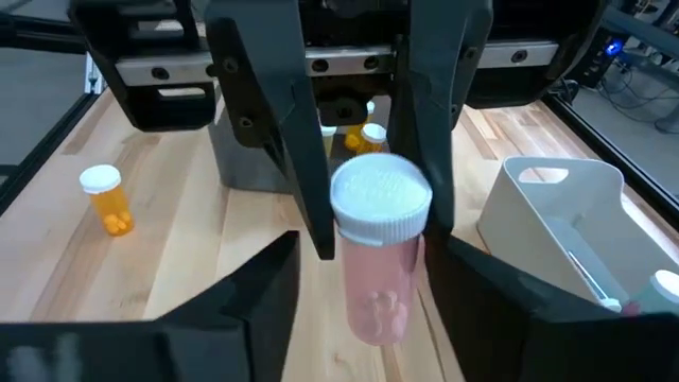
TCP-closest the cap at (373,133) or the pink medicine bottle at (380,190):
pink medicine bottle
